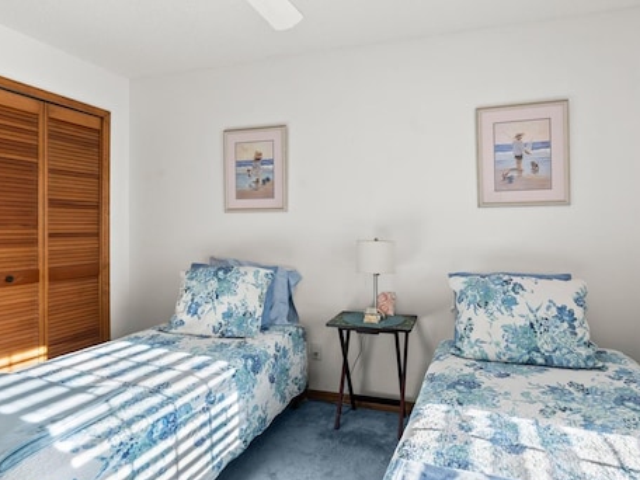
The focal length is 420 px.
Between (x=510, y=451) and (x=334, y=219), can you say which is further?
(x=334, y=219)

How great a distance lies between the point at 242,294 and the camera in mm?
2700

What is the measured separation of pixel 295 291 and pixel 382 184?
989 millimetres

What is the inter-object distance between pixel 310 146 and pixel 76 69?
181 centimetres

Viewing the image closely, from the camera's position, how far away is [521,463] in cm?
117

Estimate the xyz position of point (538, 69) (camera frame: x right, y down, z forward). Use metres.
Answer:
(1.34, -1.04, 2.55)

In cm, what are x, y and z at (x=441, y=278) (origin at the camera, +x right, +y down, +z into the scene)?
(80, 26, 272)

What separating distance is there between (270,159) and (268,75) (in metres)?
0.63

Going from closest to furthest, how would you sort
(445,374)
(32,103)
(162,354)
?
(445,374) → (162,354) → (32,103)

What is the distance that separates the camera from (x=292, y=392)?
2.68m

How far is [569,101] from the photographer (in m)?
2.49

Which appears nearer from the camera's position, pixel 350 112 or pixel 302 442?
pixel 302 442

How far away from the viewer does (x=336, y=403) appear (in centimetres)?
295

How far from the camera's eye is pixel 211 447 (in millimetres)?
1876

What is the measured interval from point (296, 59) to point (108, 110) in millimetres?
1574

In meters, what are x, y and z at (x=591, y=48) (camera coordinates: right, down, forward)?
(1.61, -1.13, 2.45)

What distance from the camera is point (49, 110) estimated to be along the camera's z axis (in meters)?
3.05

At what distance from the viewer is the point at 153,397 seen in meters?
1.71

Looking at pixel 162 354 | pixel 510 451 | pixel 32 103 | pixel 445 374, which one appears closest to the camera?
pixel 510 451

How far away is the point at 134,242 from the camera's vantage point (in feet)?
12.0

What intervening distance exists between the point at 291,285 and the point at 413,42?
1844 millimetres

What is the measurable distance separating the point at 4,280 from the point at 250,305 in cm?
153
